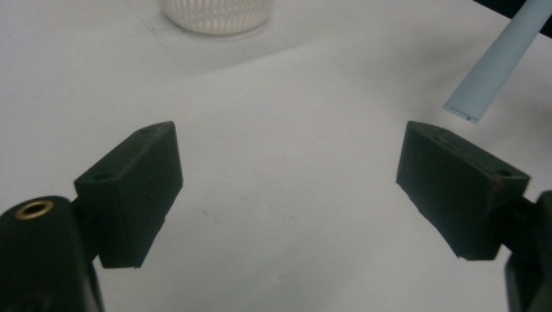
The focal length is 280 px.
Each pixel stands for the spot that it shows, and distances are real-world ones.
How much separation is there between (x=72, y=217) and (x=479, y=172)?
0.096m

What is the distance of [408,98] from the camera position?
0.968ft

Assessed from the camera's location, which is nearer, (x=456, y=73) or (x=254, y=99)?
(x=254, y=99)

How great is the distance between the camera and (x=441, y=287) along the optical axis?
0.586ft

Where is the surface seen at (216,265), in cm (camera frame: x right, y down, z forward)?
(-3.4, 6.4, 16.3)

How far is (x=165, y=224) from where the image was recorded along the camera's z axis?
6.79 inches

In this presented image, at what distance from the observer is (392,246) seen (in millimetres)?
190

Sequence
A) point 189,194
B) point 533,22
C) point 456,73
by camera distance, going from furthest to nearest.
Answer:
point 456,73 > point 533,22 > point 189,194

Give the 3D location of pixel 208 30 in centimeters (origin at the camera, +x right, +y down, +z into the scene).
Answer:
(-6.9, -12.9, 28.9)

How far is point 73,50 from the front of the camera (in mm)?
250

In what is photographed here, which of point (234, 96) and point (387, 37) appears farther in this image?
point (387, 37)

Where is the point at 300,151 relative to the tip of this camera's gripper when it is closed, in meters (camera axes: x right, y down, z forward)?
(0.014, 0.001, 0.117)

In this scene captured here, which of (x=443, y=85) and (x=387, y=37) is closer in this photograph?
(x=443, y=85)

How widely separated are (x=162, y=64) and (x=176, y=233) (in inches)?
6.50

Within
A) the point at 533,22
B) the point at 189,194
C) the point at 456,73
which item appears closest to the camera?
the point at 189,194

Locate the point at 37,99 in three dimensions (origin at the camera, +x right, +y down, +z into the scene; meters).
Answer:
(-0.180, -0.043, 0.211)

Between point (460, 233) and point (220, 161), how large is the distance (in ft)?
0.524

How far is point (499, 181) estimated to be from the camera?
0.065 m

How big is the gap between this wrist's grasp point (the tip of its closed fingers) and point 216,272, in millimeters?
97

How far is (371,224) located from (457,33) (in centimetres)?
37.7

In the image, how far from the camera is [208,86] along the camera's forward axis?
25.2 centimetres

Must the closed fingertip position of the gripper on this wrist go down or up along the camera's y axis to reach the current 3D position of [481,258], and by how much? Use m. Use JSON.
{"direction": "down", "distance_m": 0.032}

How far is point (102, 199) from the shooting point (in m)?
0.065

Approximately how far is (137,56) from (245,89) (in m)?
0.105

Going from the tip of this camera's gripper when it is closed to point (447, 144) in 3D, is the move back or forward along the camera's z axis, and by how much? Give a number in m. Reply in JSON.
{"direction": "back", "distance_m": 0.028}

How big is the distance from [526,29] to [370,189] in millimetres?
180

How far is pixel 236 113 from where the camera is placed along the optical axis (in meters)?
0.238
